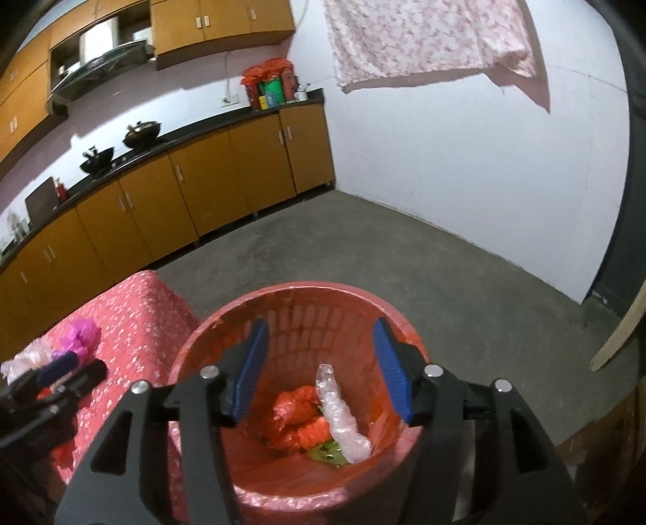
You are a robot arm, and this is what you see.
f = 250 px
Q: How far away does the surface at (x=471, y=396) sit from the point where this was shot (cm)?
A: Approx. 6.2 centimeters
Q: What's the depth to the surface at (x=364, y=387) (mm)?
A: Approx. 350 millimeters
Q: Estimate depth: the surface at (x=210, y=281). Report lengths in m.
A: Approx. 1.253 meters
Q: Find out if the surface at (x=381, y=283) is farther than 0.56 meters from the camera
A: Yes
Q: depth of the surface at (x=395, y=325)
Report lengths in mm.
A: Approx. 249 millimeters
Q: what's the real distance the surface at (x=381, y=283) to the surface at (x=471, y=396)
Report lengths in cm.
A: Approx. 98.8 centimeters
